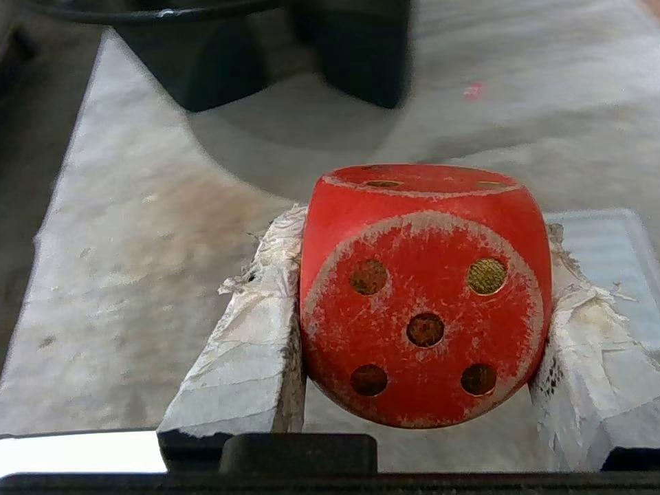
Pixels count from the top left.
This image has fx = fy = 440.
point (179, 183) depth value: 102.7 cm
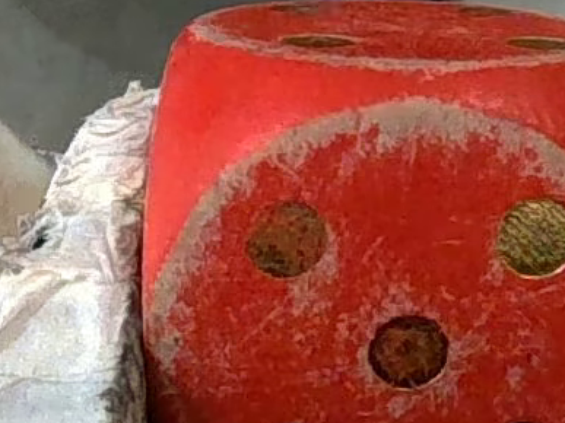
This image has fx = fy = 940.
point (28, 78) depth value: 94.5 cm
